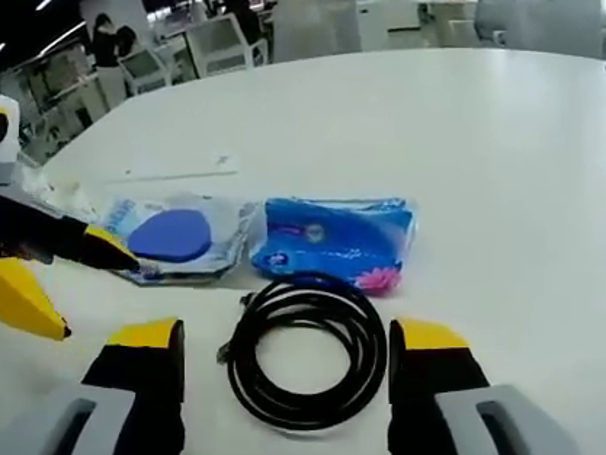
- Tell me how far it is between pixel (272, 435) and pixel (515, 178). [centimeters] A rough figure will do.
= 35
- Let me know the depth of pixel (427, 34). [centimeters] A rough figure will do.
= 382
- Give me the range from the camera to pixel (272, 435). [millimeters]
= 168
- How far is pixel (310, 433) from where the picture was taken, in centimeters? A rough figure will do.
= 17
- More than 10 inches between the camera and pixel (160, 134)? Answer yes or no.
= Yes.
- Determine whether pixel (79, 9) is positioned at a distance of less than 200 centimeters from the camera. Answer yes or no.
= No.
